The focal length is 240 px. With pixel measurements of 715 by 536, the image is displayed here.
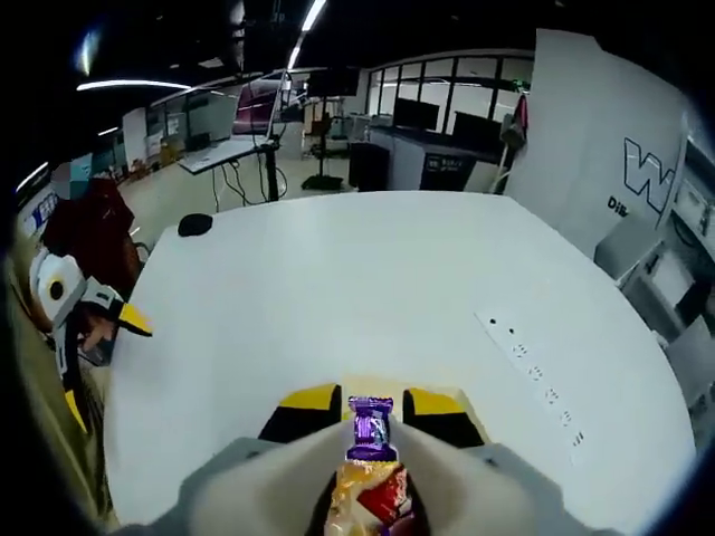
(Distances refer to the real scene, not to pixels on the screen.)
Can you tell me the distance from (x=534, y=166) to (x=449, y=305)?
7.395ft

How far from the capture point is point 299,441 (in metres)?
0.056

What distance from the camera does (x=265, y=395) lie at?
20.6 cm

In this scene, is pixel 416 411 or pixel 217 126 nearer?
pixel 416 411

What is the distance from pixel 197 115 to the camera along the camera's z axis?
10.245 ft

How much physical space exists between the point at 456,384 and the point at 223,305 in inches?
12.50

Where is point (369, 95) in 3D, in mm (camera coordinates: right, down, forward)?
(32, -4326, 4264)

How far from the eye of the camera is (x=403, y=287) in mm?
347

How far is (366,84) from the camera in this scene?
410.8 centimetres

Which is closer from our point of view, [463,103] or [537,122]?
[537,122]

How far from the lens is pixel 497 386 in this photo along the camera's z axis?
0.230 meters

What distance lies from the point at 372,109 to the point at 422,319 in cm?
579.1

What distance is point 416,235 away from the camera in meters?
0.467

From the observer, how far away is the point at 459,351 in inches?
10.57

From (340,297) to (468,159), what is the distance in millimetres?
2125

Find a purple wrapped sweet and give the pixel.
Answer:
(369,433)

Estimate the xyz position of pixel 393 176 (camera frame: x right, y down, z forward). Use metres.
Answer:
(0.273, -1.086, 2.299)

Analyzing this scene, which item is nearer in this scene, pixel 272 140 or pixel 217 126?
pixel 272 140
